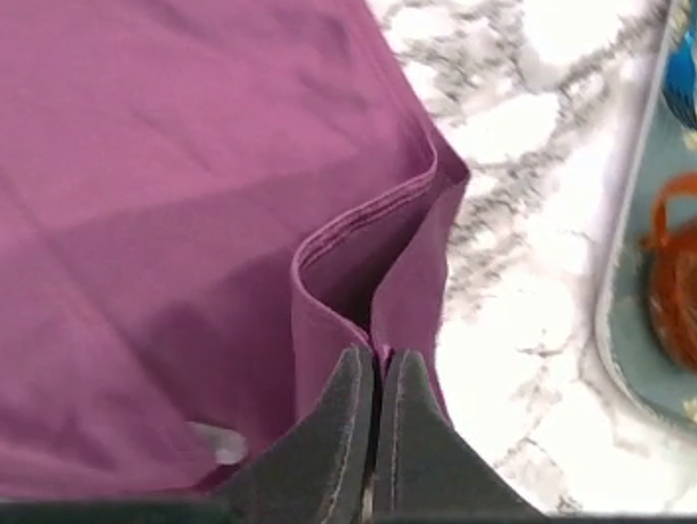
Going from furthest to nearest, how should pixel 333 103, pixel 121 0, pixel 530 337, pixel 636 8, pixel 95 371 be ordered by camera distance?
pixel 636 8 > pixel 530 337 > pixel 333 103 > pixel 121 0 > pixel 95 371

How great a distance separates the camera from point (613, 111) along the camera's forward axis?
0.37m

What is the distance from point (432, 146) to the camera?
31.8cm

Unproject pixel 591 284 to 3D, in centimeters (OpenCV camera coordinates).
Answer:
(11.4, 1.1, 35.3)

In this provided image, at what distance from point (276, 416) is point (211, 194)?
8.2cm

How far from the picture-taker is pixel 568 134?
0.36 m

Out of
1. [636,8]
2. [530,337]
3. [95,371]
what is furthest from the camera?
[636,8]

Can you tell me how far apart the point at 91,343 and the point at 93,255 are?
29 millimetres

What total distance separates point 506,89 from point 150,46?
15.7cm

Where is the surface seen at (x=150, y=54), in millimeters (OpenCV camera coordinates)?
(-69, -73, 279)

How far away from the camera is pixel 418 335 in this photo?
0.25 m

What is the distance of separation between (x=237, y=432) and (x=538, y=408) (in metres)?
0.14

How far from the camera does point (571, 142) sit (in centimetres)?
35.9

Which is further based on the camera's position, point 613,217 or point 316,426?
point 613,217

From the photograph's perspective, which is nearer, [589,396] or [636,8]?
[589,396]

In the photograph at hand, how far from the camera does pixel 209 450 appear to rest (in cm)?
26.2

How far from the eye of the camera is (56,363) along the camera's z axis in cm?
24.7

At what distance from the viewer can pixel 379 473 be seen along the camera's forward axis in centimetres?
8.8

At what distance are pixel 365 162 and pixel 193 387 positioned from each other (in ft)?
0.36

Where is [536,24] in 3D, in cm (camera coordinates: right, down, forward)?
(8.9, -11.3, 36.0)

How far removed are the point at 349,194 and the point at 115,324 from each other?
0.10 meters

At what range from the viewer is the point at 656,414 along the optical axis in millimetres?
340

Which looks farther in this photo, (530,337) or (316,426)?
(530,337)
